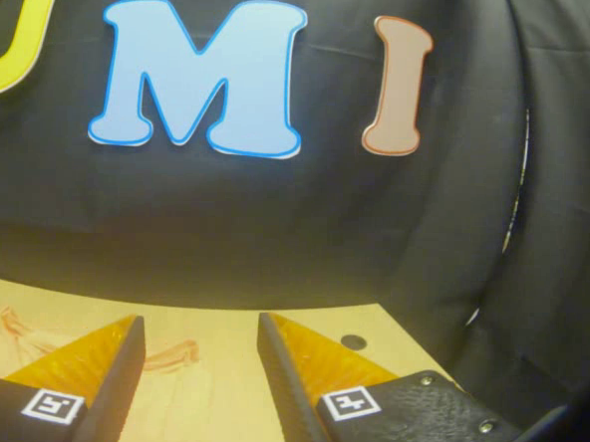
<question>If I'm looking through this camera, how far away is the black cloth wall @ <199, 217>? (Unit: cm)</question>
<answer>52.4</answer>
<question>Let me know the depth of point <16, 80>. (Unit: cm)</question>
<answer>32.6</answer>
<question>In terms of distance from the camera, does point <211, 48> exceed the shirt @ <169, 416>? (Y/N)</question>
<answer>Y.</answer>
